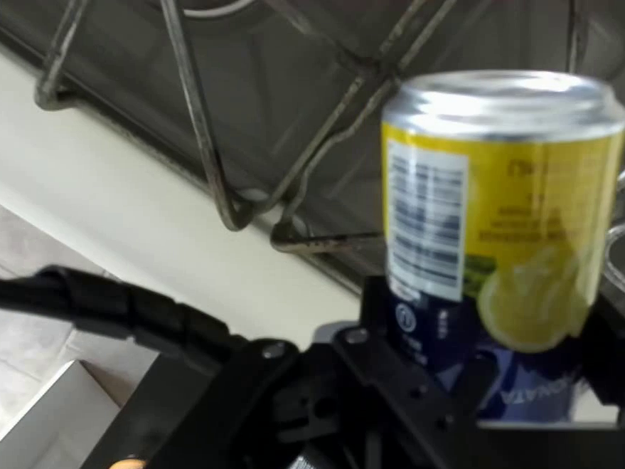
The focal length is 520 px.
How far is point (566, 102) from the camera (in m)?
0.11
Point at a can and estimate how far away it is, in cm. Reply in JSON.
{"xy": [502, 139], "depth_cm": 10.3}
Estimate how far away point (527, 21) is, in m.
0.24
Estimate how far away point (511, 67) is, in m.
0.26
